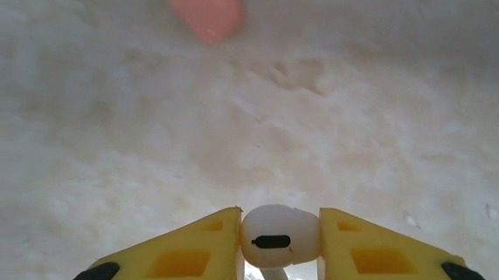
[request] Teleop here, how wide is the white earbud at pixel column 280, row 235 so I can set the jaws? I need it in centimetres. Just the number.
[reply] 1.7
